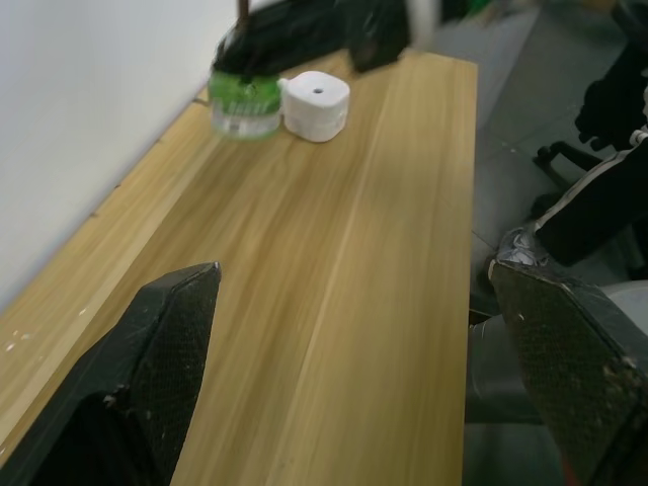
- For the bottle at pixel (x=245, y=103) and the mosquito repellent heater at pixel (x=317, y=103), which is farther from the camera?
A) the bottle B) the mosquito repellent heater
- B) the mosquito repellent heater
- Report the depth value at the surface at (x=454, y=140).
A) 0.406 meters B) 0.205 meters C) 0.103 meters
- A) 0.406 meters
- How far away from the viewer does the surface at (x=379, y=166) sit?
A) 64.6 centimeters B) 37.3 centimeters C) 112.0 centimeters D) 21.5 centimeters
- B) 37.3 centimeters
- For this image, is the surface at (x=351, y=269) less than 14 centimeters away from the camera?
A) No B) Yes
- A) No
